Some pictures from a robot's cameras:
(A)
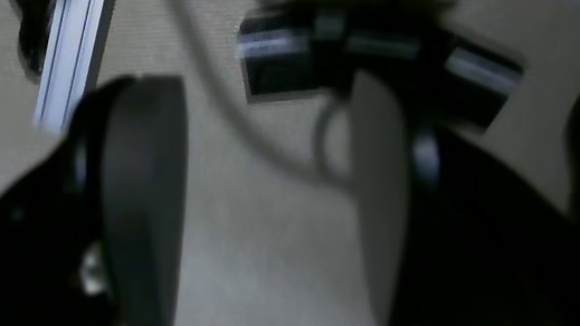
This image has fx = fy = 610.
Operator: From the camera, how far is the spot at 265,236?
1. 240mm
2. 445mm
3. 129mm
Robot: 1. 240mm
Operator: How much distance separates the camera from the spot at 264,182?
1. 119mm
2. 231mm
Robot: 2. 231mm
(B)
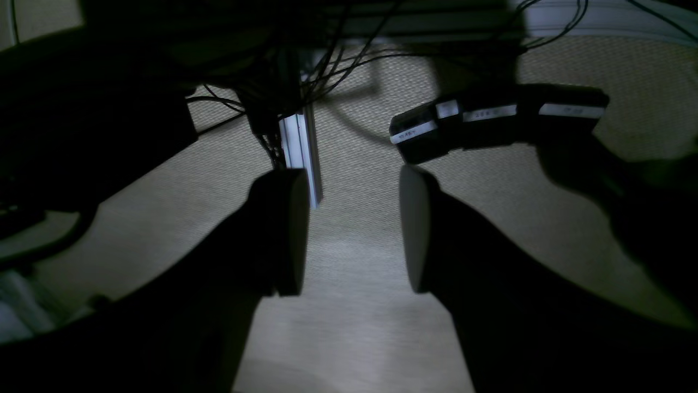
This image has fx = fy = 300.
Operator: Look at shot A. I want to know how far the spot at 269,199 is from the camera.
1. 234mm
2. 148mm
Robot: 1. 234mm
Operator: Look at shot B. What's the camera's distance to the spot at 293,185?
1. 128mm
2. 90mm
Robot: 2. 90mm
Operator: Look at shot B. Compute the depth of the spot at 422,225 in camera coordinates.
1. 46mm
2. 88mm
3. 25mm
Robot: 2. 88mm
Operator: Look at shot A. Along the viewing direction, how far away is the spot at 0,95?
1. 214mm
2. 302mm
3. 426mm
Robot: 1. 214mm
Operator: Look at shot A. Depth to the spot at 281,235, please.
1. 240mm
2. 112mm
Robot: 1. 240mm
